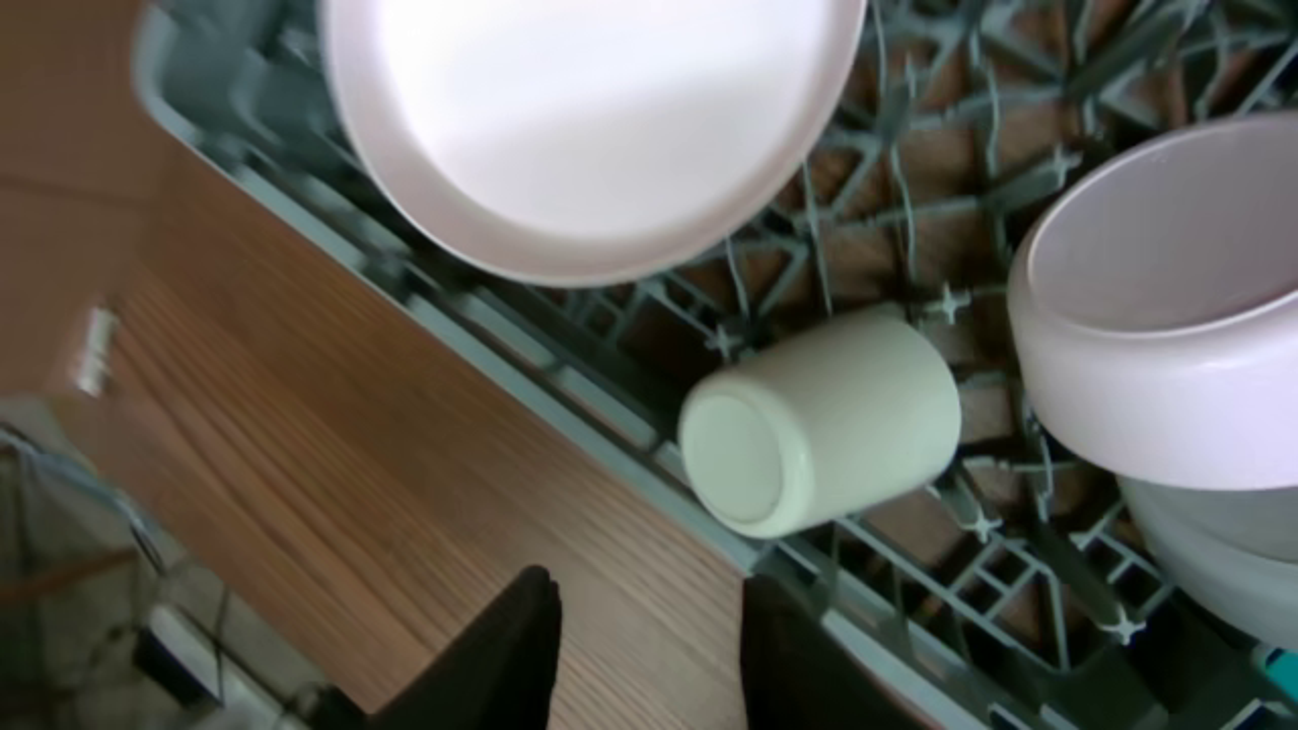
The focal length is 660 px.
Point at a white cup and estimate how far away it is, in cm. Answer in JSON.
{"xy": [822, 424], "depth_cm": 21.1}
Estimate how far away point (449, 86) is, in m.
0.250
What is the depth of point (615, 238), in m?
0.237
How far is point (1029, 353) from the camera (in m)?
0.208
